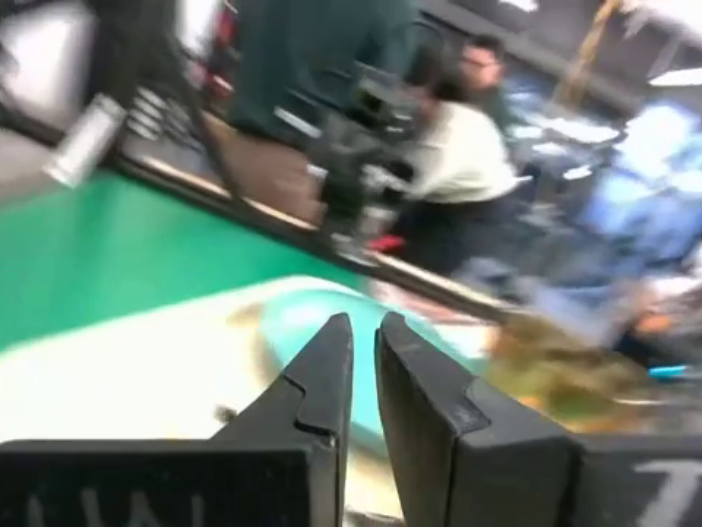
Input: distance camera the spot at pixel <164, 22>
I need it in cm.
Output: 65.1
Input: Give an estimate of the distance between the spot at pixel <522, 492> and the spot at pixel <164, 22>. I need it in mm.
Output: 760
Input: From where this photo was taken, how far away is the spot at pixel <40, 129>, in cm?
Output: 70.7
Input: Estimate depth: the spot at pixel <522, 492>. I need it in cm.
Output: 4.3
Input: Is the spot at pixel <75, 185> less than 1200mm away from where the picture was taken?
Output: Yes
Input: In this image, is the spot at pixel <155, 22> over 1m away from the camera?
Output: No
